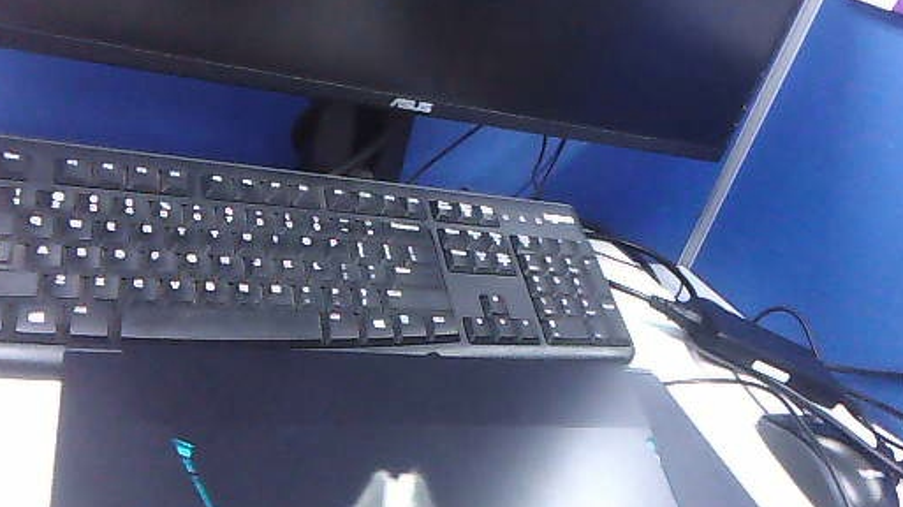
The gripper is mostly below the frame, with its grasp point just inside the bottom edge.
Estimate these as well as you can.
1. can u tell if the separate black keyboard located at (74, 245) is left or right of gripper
Hmm, left.
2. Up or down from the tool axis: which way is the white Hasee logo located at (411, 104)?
Go down.
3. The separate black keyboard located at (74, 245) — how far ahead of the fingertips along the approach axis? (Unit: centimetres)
29.2 centimetres.
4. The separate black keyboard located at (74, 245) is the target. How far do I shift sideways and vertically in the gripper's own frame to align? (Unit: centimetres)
It's 21.0 centimetres left and 17.0 centimetres down.
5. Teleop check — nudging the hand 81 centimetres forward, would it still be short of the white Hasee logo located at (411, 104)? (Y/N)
N.
